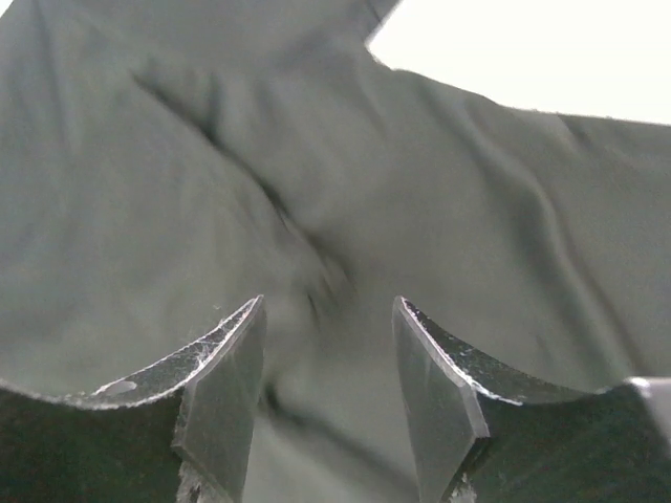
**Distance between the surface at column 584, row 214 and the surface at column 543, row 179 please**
About 2.2cm.

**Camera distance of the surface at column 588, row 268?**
Approximately 17.1cm.

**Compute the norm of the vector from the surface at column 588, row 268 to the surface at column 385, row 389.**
10.1cm or so.

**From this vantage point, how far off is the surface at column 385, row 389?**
About 18.5cm.

